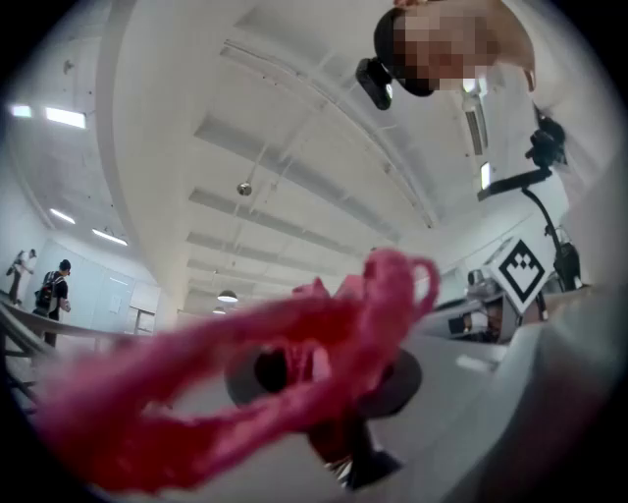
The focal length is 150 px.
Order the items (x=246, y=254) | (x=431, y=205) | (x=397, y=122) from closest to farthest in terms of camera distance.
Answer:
(x=397, y=122), (x=431, y=205), (x=246, y=254)

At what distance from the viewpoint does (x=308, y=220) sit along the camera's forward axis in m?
3.503

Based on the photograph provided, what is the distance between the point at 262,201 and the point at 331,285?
458.0 centimetres

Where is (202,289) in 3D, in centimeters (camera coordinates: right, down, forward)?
(-504.3, 201.0, 543.0)

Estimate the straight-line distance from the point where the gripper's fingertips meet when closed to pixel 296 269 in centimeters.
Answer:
501.3

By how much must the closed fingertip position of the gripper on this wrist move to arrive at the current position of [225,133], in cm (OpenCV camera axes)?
(-128.9, -161.6, 146.8)

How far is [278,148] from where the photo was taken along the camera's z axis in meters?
1.941

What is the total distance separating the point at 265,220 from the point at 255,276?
9.557 feet

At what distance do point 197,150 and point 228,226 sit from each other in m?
1.891

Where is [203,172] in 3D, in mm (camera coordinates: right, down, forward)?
(-1978, -1260, 2060)

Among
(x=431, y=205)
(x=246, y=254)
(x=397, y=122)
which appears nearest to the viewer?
(x=397, y=122)

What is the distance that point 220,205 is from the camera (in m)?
2.666

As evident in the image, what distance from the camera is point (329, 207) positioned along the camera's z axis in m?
2.785

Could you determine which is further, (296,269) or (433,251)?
(296,269)

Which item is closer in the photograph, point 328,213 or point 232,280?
point 328,213

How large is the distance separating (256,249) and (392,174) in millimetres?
3922

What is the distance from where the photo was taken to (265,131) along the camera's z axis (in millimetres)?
1676

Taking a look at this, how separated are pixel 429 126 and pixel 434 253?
326.1 cm

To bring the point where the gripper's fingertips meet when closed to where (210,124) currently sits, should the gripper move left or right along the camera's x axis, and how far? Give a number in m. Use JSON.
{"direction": "left", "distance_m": 1.469}

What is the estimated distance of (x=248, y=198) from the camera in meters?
2.762

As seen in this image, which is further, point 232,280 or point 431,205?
point 232,280

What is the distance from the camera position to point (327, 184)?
2566mm

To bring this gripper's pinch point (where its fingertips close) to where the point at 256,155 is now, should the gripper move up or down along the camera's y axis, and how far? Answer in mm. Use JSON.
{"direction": "up", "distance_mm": 1369}

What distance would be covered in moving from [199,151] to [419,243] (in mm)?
5522

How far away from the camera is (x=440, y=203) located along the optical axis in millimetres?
2950

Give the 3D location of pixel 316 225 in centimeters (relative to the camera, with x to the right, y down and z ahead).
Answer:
(0.4, -47.2, 368.2)

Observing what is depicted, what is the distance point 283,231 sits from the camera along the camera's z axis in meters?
3.454
